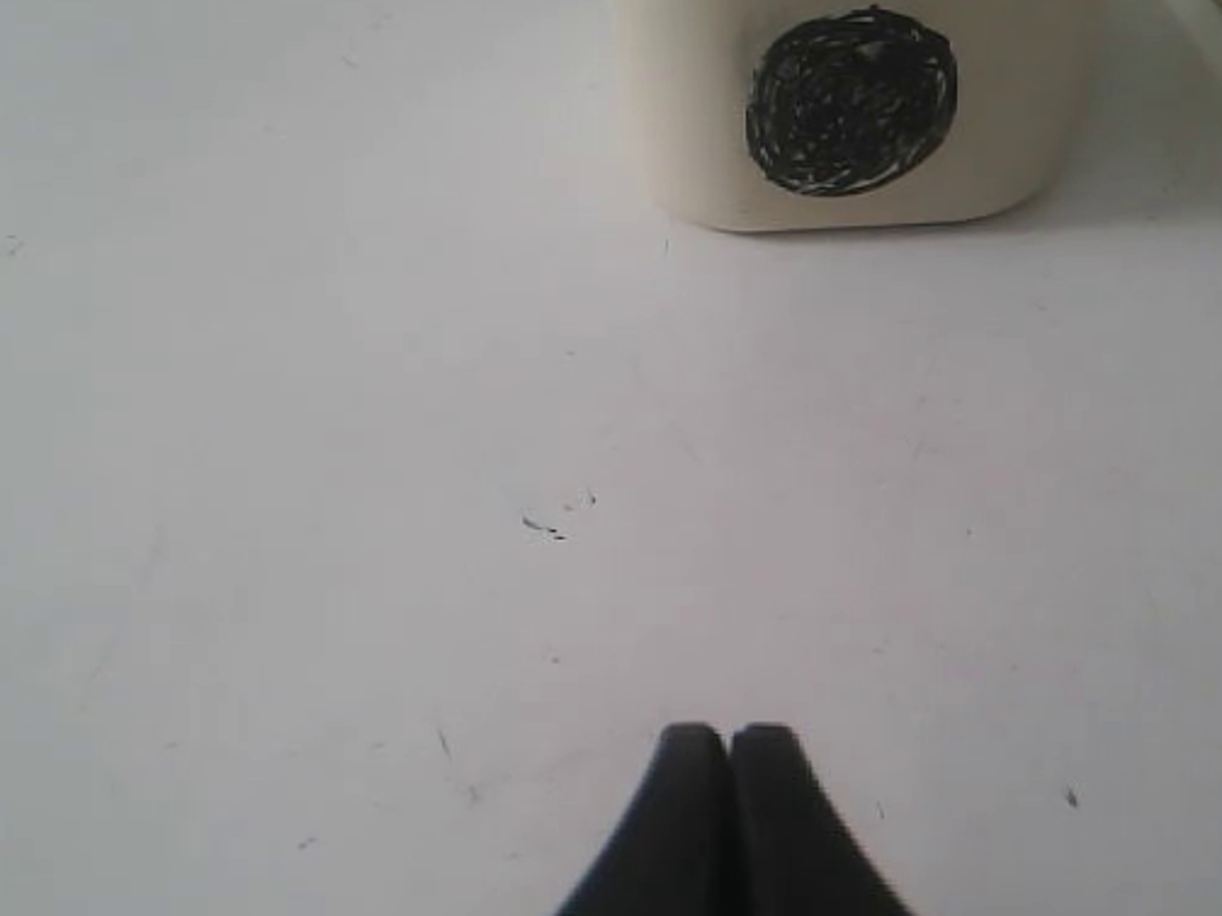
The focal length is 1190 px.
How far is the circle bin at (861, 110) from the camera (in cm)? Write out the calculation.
Actual size ~ 15.3 cm
Edges: (630, 97), (1082, 97)
Size in pixels = 1082 - 630 = 452 px
Depth = focal length * actual size / size in pixels = 1190 * 15.3 / 452 = 40.3 cm
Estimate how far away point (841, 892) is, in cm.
8.5
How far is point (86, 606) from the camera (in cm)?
30.9
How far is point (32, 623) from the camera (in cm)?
30.5
